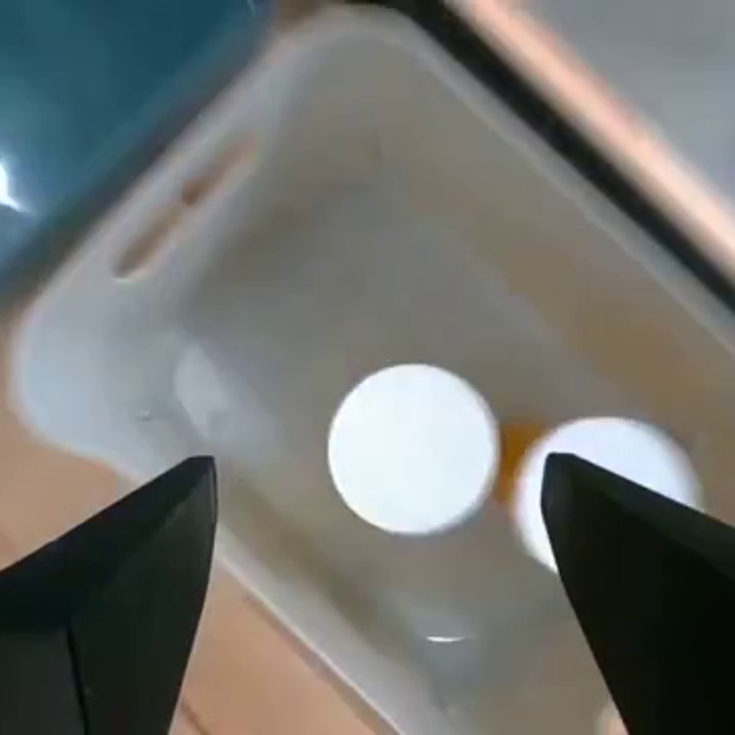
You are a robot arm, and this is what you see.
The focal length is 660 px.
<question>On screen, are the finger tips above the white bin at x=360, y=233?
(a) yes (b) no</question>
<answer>b</answer>
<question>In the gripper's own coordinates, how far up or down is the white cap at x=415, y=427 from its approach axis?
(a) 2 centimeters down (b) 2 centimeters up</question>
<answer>a</answer>
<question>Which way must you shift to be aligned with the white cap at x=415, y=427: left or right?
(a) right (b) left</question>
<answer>a</answer>
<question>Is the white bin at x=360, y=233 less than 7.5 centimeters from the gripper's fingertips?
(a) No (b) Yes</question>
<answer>a</answer>
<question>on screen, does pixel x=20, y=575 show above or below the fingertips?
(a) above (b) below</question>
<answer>b</answer>
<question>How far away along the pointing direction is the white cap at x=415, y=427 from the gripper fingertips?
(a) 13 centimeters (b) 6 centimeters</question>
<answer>b</answer>
